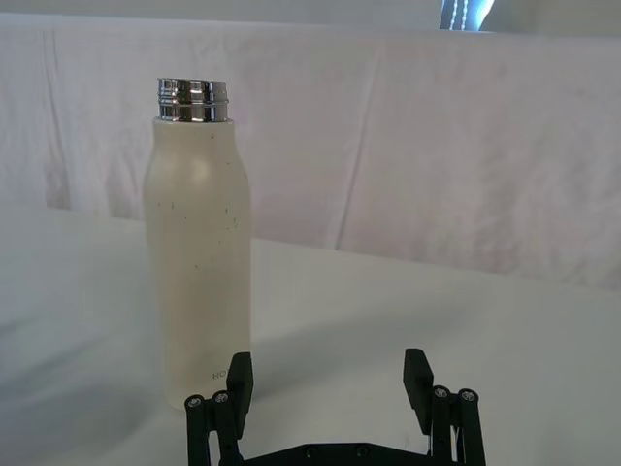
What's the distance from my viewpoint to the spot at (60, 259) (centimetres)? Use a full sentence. The z-distance from the camera to the spot at (60, 259) is 48.8 centimetres.
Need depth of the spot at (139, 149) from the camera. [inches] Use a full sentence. Seen from the camera, the spot at (139, 149) lies at a depth of 25.8 inches.
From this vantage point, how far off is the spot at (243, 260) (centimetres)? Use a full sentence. The estimated depth of the spot at (243, 260) from the camera is 24.7 centimetres.
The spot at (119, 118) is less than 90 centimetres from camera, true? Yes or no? Yes
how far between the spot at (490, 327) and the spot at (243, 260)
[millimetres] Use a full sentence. The actual distance between the spot at (490, 327) and the spot at (243, 260) is close to 294 millimetres.
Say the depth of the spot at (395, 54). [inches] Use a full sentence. Seen from the camera, the spot at (395, 54) lies at a depth of 20.3 inches.
